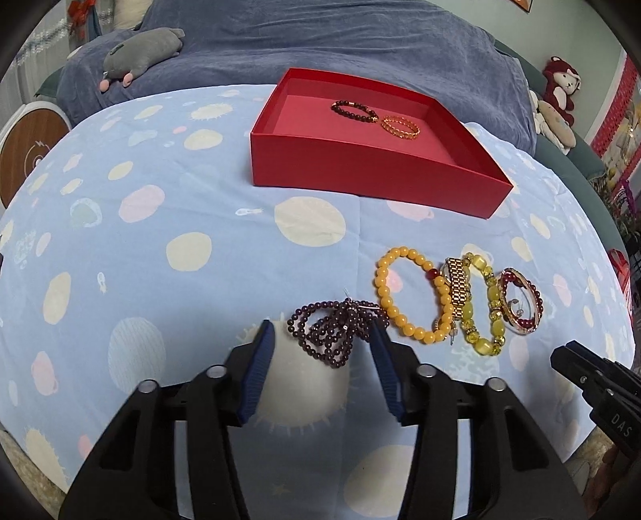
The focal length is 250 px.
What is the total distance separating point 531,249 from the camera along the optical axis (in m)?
0.210

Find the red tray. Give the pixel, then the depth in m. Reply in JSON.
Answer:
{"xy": [361, 168], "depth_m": 0.178}

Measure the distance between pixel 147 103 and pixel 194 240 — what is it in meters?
0.386

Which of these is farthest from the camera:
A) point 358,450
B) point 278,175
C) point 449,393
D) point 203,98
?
point 203,98

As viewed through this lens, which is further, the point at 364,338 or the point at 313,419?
the point at 364,338

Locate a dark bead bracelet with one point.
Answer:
(355, 111)

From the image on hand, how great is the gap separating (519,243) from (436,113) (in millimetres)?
239

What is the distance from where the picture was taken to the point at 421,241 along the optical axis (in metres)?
0.185

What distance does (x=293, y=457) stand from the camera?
9.3 centimetres

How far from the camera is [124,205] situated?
0.164m

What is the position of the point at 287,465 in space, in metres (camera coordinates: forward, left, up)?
(0.090, 0.017, -0.102)

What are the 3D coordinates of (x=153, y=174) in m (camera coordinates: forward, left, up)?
(0.190, 0.164, 0.084)

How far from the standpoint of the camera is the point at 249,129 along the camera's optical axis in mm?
248

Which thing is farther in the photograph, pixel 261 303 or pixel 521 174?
pixel 521 174

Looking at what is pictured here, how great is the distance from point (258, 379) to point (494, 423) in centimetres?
8.4

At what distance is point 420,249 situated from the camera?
0.180 metres

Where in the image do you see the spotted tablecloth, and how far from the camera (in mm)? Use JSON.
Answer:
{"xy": [160, 224], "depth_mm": 159}

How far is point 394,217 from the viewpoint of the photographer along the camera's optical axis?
195 mm

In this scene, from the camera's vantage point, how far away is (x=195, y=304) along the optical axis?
13.2 centimetres

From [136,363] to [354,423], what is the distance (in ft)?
0.417

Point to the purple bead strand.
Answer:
[335,328]

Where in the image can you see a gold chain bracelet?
(401, 127)
